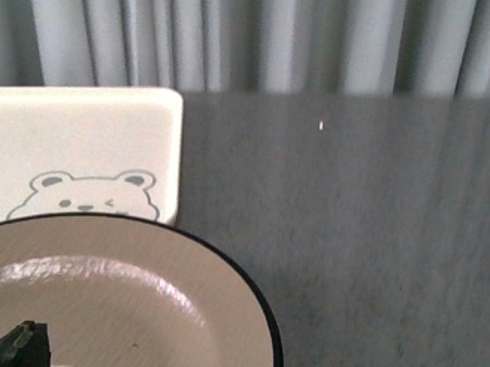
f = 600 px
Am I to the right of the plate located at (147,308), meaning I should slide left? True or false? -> true
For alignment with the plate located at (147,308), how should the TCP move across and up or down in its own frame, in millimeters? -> In the gripper frame, pointing the fingers straight at the plate located at (147,308) calls for a shift of 55 mm to the left and 143 mm down.
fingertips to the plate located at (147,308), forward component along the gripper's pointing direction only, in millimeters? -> Along where the gripper points, the separation between its tips and the plate located at (147,308) is 181 mm.
